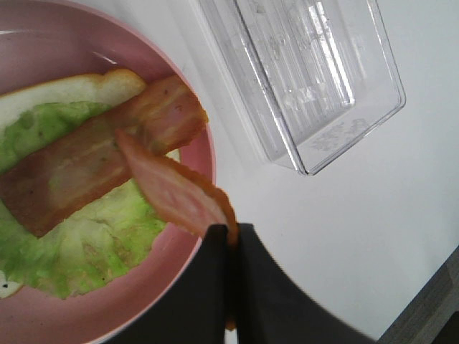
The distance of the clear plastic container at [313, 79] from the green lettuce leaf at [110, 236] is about 225mm.
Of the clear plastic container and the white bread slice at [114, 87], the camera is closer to the white bread slice.
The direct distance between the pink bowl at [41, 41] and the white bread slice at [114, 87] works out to 49mm.
